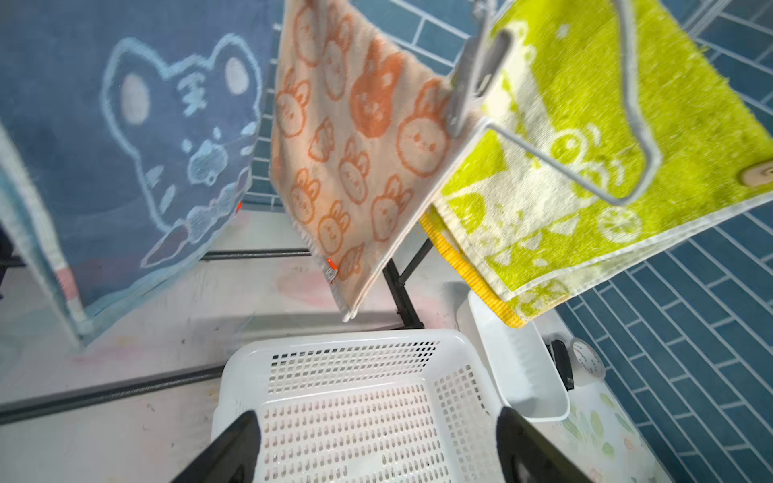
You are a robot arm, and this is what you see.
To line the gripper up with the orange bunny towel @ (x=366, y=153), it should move 11 mm to the left and 54 mm up.
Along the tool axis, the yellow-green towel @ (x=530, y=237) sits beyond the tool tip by 192 mm.
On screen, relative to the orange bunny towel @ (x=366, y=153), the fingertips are lower.
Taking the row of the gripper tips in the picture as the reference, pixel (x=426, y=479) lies below it.
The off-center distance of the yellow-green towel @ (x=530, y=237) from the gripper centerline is 155 mm to the right.
